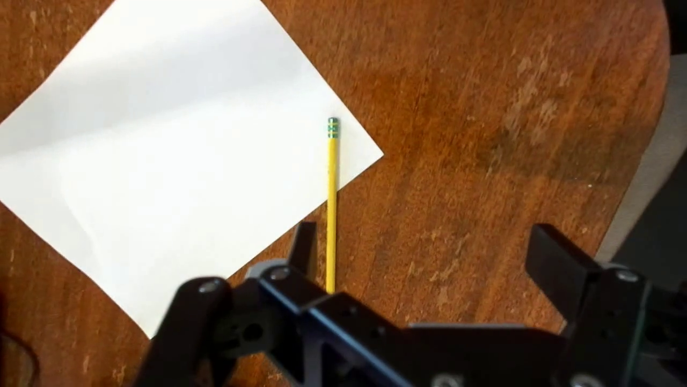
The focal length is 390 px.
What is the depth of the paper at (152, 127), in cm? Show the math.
Physical span ≈ 21.8 cm
Opposite edges: (81, 40), (255, 255)
Span in pixels = √((255 − 81)² + (255 − 40)²) = 277 px
Distance = focal length × physical span ÷ span in pixels = 390 × 21.8 ÷ 277 = 30.7 cm
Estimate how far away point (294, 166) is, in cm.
32.0
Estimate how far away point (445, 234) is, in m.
0.32
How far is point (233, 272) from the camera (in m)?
0.35
